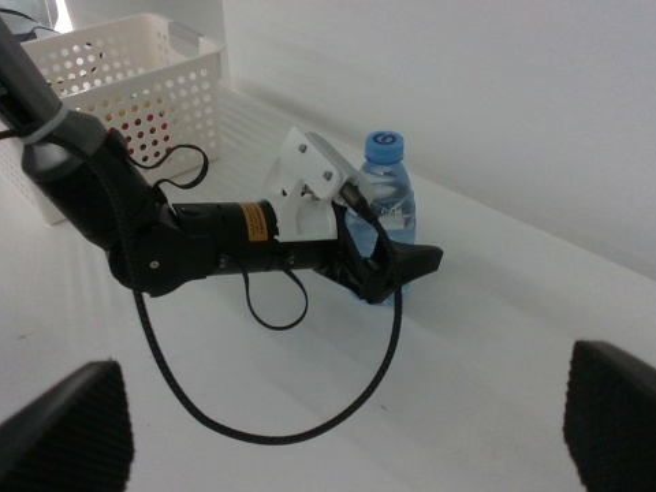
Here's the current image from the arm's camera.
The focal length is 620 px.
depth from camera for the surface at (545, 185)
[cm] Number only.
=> 72.3
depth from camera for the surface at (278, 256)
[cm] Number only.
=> 47.0
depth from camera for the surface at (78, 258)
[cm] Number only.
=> 65.1
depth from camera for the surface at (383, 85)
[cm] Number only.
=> 82.4
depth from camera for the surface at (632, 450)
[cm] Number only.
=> 9.7
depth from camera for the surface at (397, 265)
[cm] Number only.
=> 47.3
